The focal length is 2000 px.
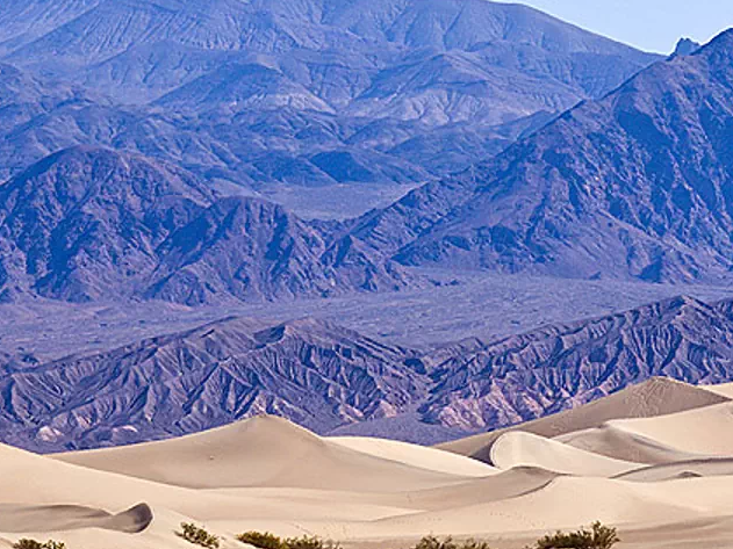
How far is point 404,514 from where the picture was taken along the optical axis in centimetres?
6349

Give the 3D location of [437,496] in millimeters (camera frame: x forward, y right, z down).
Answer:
(72448, 2563, 8052)

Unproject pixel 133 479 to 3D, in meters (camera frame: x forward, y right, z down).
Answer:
(73.90, -8.55, 7.55)

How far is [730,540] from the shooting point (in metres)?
43.6

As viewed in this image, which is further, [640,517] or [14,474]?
[14,474]

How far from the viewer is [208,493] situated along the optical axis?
227ft

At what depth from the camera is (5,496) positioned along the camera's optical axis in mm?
67726

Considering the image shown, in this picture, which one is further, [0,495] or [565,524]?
[0,495]

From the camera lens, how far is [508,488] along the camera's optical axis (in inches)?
2771

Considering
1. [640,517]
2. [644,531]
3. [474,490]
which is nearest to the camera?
[644,531]

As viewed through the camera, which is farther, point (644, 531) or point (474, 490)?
point (474, 490)

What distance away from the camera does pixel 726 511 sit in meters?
62.0

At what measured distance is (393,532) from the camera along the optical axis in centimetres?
5667

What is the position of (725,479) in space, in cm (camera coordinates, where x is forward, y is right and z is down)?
(6973, 1262, 723)

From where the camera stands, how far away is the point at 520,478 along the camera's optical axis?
236 feet

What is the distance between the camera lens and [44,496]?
6821cm

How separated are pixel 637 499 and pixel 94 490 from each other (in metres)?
18.6

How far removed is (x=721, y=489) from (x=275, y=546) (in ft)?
81.2

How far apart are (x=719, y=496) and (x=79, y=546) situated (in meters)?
29.0

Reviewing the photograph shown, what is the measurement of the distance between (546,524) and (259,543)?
1256cm

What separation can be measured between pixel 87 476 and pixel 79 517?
694 inches

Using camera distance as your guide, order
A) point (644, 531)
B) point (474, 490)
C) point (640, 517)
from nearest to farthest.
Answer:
point (644, 531) → point (640, 517) → point (474, 490)

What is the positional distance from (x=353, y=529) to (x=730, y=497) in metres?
14.6
